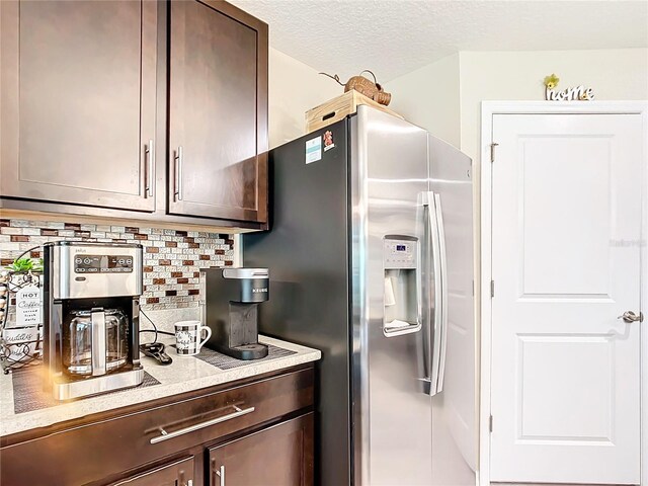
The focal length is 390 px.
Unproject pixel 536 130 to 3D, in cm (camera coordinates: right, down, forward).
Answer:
(124, -66, 229)

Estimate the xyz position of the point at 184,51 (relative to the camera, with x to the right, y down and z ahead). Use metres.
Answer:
(-0.52, -0.72, 1.47)

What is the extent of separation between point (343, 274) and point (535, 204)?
4.89 feet

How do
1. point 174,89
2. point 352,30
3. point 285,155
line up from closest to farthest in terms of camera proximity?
point 174,89
point 285,155
point 352,30

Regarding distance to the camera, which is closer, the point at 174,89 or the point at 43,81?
the point at 43,81

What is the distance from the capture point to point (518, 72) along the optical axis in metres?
2.33

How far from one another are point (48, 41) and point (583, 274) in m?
2.66

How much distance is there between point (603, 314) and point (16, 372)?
9.00ft

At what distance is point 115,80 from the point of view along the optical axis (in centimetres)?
129

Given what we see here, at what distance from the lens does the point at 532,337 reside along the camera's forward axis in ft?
7.49

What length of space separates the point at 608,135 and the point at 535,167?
16.8 inches

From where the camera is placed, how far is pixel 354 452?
1.38 meters

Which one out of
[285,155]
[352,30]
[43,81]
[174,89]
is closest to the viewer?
[43,81]

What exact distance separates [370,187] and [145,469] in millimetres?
1107

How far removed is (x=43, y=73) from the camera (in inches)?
45.1

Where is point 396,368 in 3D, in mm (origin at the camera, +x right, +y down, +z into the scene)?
(271, 468, 1470)

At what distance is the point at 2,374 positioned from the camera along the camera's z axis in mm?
1197

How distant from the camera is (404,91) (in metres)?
2.64

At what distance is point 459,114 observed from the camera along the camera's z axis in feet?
7.67

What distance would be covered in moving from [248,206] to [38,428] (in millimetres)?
1021

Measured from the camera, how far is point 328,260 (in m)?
1.51
